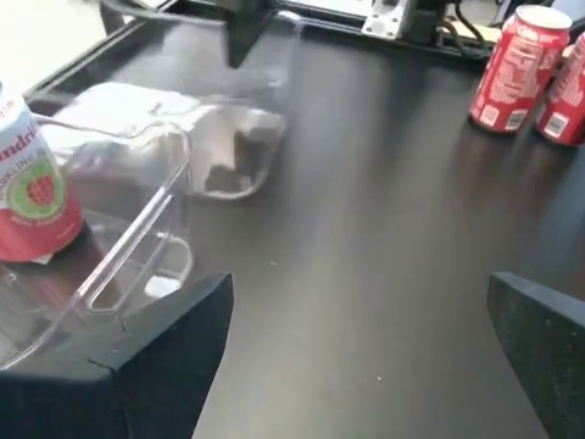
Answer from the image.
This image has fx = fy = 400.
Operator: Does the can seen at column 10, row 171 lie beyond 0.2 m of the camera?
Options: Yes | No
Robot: Yes
